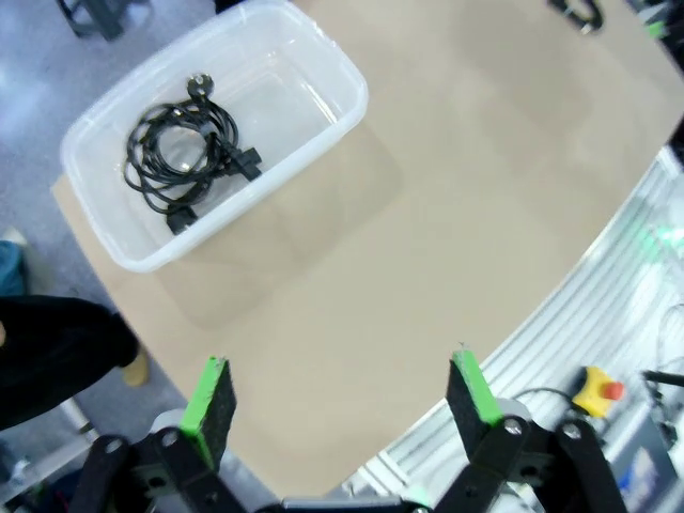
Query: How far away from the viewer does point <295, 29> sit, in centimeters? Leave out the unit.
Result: 41.1
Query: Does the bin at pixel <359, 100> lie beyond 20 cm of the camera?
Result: Yes
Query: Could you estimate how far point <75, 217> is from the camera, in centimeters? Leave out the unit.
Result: 46.7
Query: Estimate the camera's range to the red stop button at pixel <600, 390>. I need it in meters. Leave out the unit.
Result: 0.589
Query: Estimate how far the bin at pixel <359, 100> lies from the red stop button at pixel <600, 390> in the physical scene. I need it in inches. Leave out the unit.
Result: 25.9
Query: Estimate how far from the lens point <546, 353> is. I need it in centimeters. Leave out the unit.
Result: 65.5
